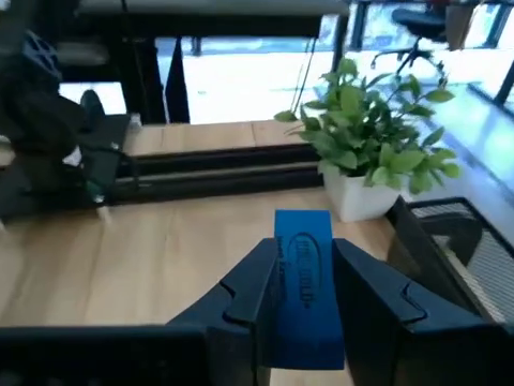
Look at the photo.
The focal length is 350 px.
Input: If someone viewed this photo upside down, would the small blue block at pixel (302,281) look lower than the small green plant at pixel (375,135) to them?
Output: No
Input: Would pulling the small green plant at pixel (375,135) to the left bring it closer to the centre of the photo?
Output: Yes
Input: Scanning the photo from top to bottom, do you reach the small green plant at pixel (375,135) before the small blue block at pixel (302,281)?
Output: Yes
